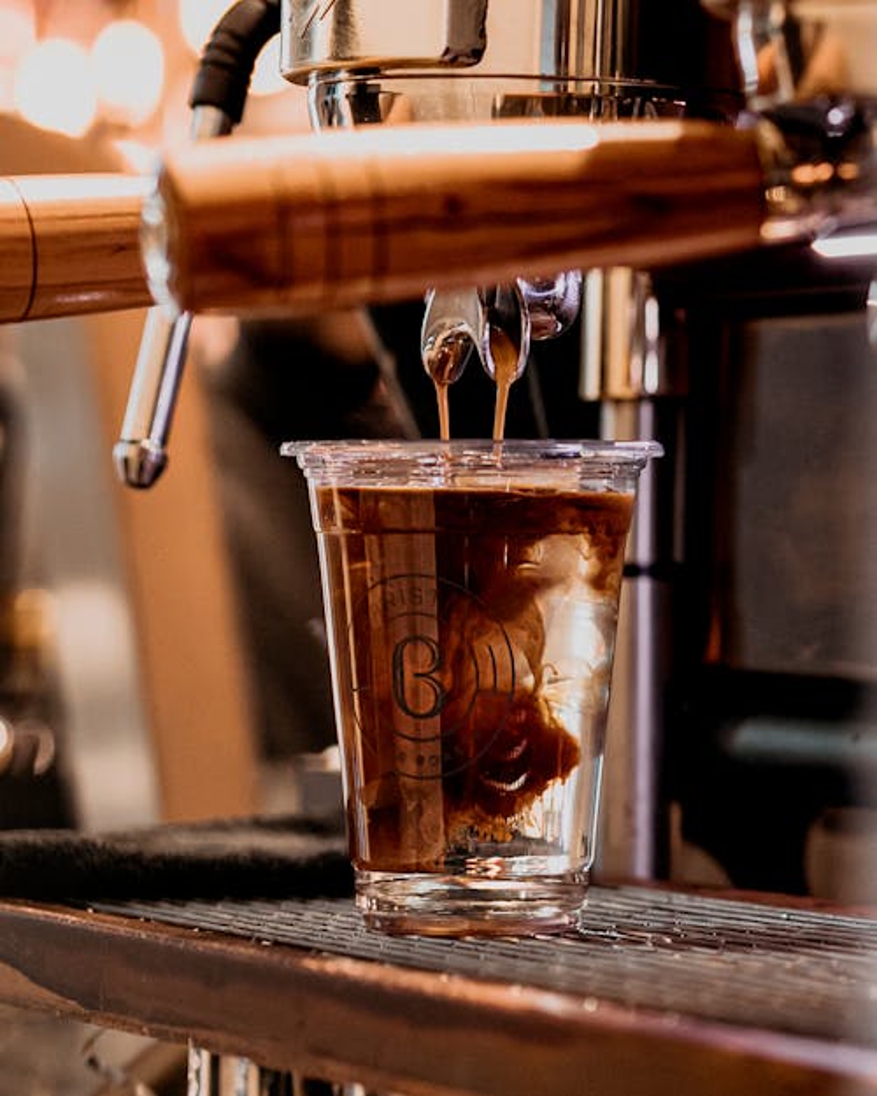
From one end to the other, the clear plastic cup is roughly 12 cm.
Seen from the camera, of the wooden portafilter handle @ x=439, y=209 and the chrome machine part @ x=158, y=367 the further one is the chrome machine part.
In this image, the depth of the clear plastic cup is roughly 74 cm.
The physical length of the wooden portafilter handle @ x=439, y=209 comes to roughly 13 cm.
Physically, the cup base is about 6 cm in length.
